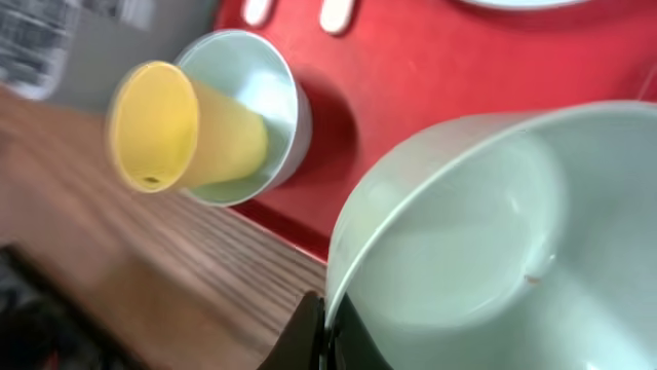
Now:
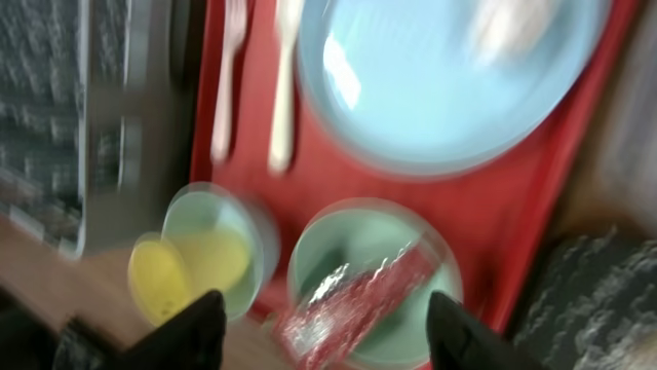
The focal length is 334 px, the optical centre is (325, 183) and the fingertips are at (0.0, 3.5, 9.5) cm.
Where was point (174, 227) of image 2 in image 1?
[190, 72]
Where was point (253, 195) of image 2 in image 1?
[293, 66]
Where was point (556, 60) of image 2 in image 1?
out of view
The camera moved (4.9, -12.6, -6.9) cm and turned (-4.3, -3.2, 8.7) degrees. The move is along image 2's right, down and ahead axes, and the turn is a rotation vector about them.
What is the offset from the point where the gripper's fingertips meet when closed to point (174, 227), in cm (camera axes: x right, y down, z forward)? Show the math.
In image 1: (190, 72)
Lens distortion: small
Without the rotation = (190, 72) rotated by (4.3, 3.2, -8.7) degrees = (191, 67)
Disparity in y = 67 - 227 = -160 px
Pixels from centre = 67 - 183 = -116 px
Depth = (focal length * move down - pixels from centre * move ahead) / disparity = (334 * (-12.6) - (-116) * (-6.9)) / (-160) = (-4208.4 - 800.4) / (-160) = -5008.8 / (-160) = 31.3 cm
Right of the camera ~ -14.3 cm
Down from the camera ~ 4.1 cm
Offset = (right, down, depth) - fingertips = (-14.3, 4.1, 31.3) - (0.0, 3.5, 9.5) = (-14.3, 0.6, 21.8) cm
Between the fingers? no
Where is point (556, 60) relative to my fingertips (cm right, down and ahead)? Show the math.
In image 1: out of view, so can't triangulate
Depth by eye ~ 18.8 cm
Right of the camera ~ 13.2 cm
Down from the camera ~ -7.0 cm
Offset = (right, down, depth) - fingertips = (13.2, -7.0, 18.8) - (0.0, 3.5, 9.5) = (13.2, -10.5, 9.3) cm
Between the fingers? no
